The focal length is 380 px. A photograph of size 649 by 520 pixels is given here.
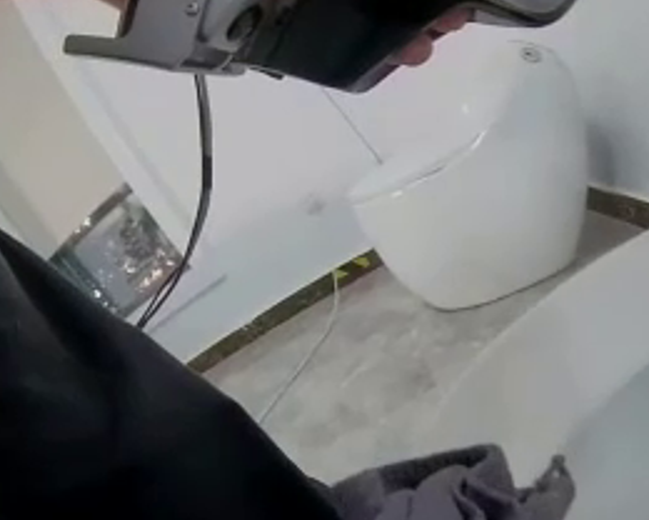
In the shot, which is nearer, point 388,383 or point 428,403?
point 428,403

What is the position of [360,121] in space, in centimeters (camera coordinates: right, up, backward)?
(13.4, 58.1, -163.7)

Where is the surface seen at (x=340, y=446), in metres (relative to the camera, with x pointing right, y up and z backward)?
(0.025, -0.446, -0.847)

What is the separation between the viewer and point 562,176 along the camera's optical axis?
2.762 feet

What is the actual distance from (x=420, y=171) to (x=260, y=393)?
0.950 metres

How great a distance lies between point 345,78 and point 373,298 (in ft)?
4.439

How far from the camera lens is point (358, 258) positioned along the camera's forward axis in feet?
5.823

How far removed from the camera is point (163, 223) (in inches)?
70.61

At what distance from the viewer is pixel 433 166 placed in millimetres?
893

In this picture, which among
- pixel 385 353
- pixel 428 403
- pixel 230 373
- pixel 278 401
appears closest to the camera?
pixel 428 403

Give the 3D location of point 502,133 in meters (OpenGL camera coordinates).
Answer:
(0.383, 0.306, -0.821)

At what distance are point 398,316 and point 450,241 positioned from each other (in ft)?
1.311

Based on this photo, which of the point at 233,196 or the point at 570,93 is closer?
the point at 570,93

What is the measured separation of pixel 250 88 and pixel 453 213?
110.3cm

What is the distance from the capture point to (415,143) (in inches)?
45.47

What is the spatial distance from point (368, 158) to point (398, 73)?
36.9 centimetres

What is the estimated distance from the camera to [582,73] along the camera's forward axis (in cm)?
97.2

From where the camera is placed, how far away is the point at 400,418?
813mm

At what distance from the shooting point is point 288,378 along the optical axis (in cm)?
133.4

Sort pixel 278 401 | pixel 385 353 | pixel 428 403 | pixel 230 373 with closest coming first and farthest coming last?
pixel 428 403 → pixel 385 353 → pixel 278 401 → pixel 230 373

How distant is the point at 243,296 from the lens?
1876 millimetres

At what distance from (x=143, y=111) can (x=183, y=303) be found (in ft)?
2.867

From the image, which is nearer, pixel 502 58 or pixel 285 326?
pixel 502 58
